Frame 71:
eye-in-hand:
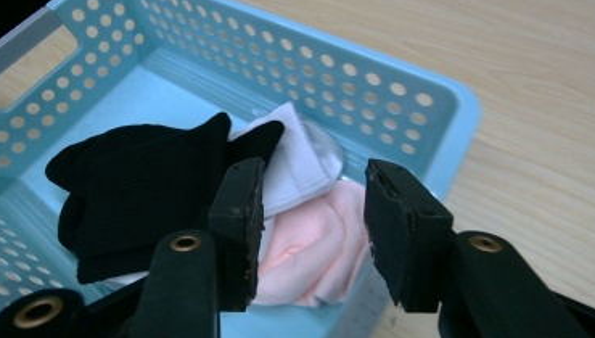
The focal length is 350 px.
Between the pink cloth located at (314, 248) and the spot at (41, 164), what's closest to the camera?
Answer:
The pink cloth located at (314, 248).
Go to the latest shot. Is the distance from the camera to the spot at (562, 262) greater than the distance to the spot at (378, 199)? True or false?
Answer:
True.
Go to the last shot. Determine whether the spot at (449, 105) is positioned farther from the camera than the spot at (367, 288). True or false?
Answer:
True.
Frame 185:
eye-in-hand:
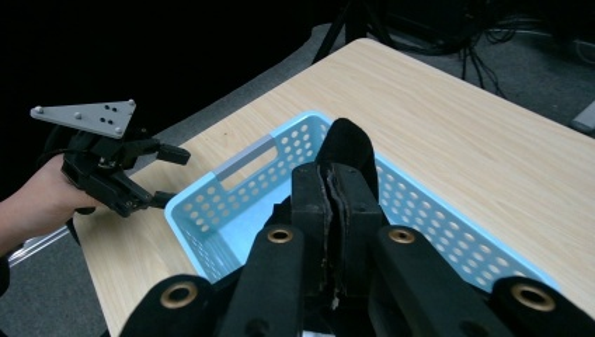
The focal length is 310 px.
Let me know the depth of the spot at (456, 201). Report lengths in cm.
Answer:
36.8 cm.
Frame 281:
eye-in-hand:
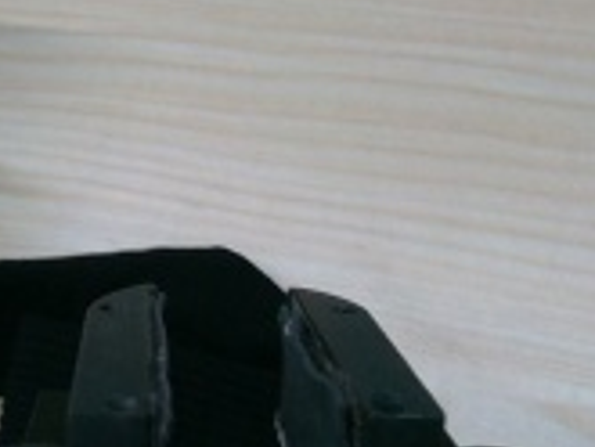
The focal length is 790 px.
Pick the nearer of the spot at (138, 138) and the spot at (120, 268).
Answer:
The spot at (120, 268).
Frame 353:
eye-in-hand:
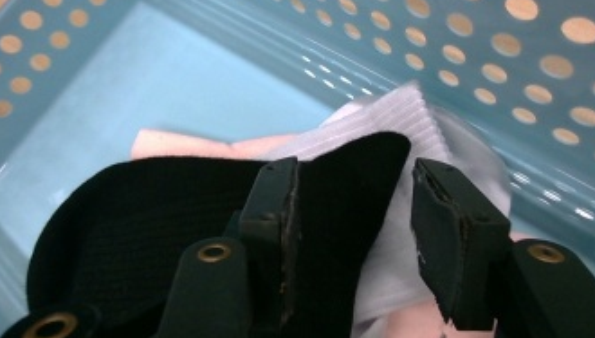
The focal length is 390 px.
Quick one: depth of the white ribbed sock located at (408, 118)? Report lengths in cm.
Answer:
13.4 cm.
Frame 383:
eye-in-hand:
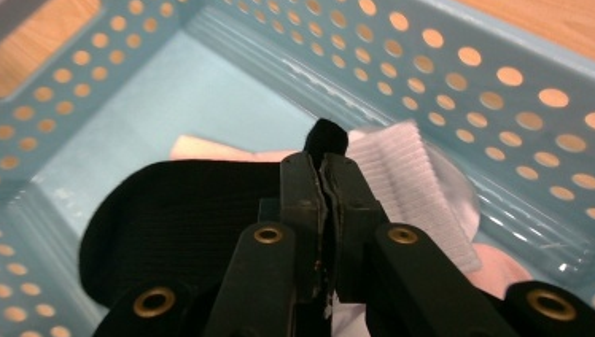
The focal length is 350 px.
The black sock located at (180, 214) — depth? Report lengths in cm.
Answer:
16.4 cm.
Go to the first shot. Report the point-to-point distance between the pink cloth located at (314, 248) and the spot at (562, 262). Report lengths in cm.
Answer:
14.4 cm.
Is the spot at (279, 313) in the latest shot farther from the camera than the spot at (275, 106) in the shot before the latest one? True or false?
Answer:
False.
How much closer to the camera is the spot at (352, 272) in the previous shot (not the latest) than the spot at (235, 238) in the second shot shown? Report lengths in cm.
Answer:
24.9 cm.
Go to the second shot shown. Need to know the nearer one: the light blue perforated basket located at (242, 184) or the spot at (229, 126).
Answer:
The light blue perforated basket located at (242, 184).
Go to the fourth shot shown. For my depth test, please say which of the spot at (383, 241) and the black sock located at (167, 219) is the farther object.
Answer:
The black sock located at (167, 219).
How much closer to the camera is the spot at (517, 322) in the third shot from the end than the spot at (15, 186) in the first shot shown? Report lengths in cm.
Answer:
4.9 cm.
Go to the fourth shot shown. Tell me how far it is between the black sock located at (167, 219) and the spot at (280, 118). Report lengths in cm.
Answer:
6.8 cm.
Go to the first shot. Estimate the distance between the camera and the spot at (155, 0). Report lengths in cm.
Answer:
27.1 cm.
